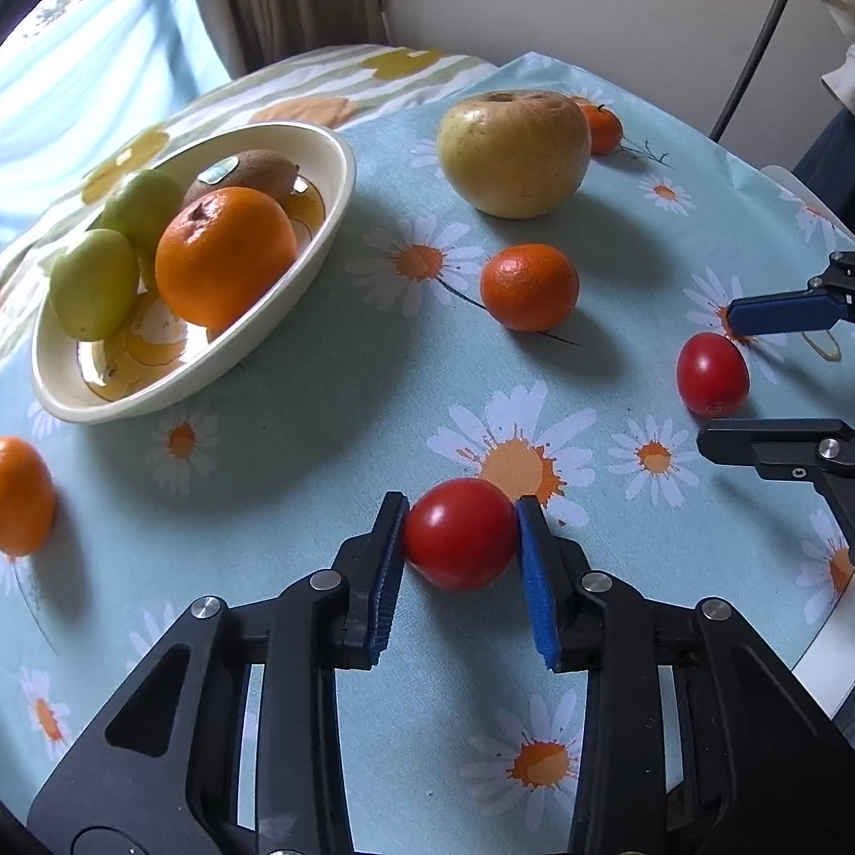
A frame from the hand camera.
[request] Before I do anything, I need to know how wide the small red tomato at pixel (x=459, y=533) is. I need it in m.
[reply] 0.031
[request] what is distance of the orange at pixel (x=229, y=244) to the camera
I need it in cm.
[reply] 11.5
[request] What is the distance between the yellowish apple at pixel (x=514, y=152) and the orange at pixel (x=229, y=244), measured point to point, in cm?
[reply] 11.2
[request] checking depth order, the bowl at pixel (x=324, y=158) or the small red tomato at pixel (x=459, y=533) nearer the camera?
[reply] small red tomato
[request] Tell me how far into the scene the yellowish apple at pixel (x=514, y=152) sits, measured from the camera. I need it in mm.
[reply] 138
